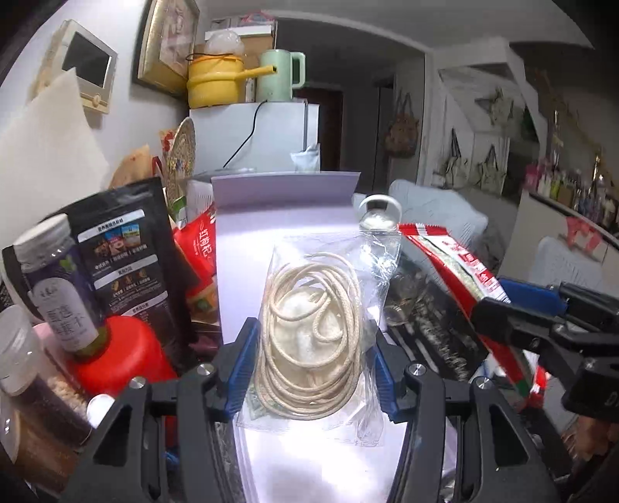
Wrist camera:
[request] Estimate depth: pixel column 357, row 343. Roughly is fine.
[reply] 0.10 metres
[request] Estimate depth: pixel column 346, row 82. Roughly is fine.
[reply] 2.83 metres
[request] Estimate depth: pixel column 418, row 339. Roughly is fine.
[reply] 0.38 metres
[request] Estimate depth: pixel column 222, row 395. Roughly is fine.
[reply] 0.07 metres
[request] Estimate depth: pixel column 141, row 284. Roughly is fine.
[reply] 0.23 metres
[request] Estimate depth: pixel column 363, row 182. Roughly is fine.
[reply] 3.22 metres
